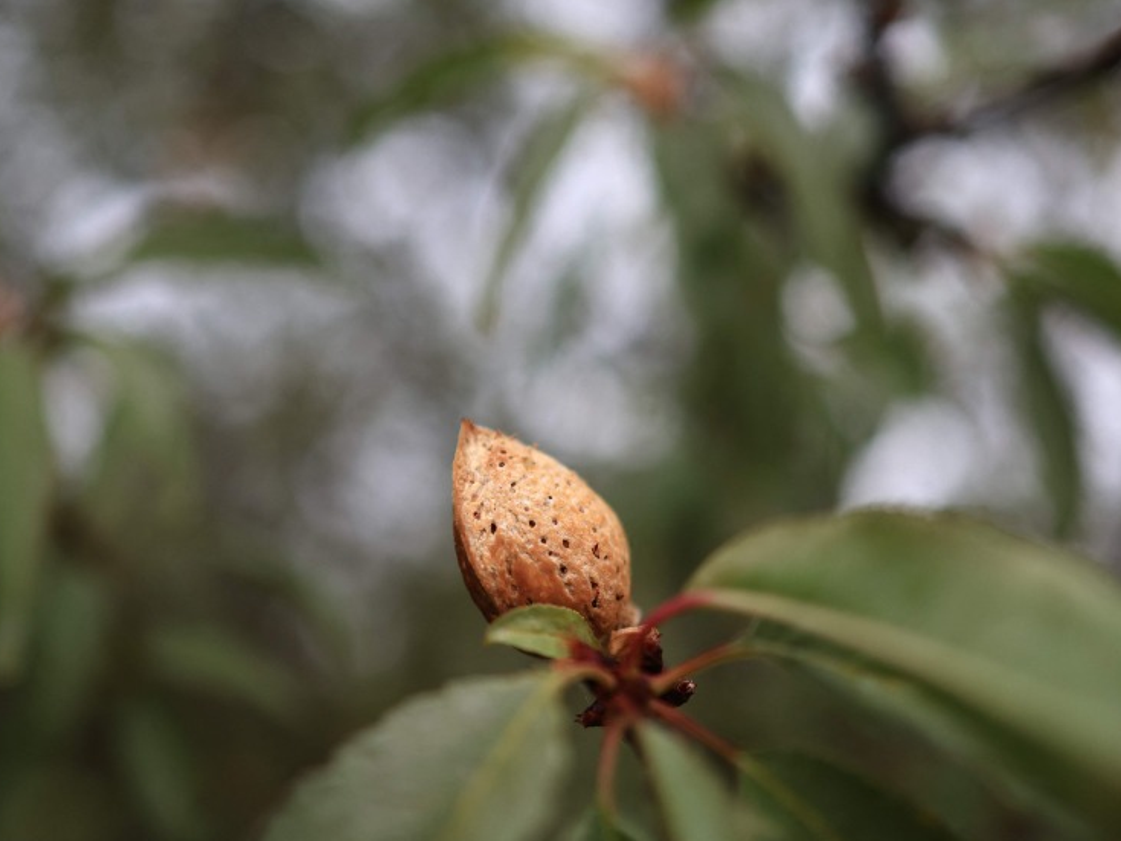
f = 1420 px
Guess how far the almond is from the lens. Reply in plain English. 7.5 in, roughly.
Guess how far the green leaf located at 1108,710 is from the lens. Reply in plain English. 5.3 in, roughly.
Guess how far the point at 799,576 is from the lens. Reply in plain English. 6.5 in, roughly.
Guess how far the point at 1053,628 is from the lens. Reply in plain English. 5.6 in, roughly.
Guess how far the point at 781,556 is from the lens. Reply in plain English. 6.7 in, roughly.
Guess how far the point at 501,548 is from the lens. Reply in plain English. 7.5 in, roughly.
